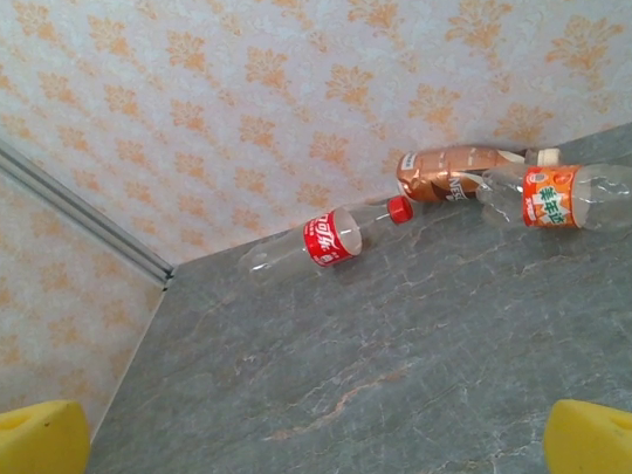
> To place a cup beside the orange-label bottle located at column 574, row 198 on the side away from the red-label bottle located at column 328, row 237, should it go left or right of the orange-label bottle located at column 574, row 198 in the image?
right
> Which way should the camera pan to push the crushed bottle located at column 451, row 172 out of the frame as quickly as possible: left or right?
left
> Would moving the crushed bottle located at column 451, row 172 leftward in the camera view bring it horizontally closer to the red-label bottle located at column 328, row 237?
yes
